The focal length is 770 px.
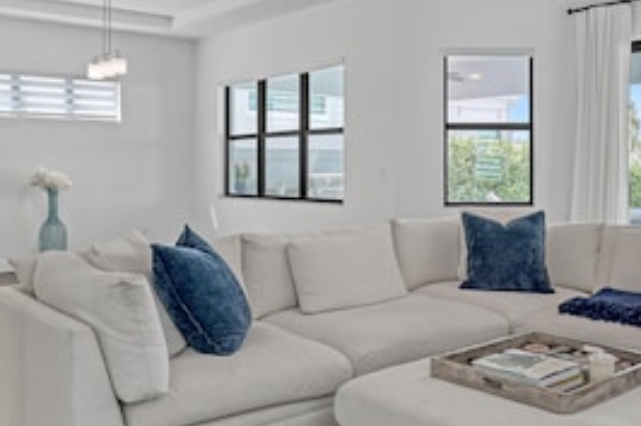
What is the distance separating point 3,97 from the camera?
344 inches

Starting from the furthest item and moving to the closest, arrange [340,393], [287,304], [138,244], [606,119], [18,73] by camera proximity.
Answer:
[18,73] → [606,119] → [287,304] → [138,244] → [340,393]

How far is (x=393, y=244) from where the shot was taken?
15.2 ft

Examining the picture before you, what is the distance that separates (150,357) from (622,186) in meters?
4.35

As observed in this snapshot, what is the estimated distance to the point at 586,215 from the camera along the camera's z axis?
6106mm

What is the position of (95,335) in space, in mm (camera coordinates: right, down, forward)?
(-734, 404, 2783)

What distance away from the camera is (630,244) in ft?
13.7

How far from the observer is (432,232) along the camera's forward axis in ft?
15.7

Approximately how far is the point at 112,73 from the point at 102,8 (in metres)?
1.54

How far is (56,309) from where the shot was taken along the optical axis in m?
3.11

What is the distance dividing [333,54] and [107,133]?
3.28 m

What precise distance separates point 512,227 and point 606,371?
2.08 metres

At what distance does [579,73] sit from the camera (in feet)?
20.2

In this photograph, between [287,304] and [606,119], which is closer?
[287,304]

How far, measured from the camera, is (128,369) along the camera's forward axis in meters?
2.76

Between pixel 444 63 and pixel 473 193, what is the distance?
1163 mm

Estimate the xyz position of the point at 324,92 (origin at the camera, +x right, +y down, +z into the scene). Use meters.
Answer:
(0.06, -1.20, 7.70)

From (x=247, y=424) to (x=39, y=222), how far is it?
21.2 feet

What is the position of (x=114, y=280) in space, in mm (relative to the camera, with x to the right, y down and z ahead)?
(-694, 226, 2852)

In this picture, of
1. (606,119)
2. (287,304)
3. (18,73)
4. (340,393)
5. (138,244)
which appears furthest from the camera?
(18,73)

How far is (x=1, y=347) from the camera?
134 inches

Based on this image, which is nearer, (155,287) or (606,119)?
(155,287)
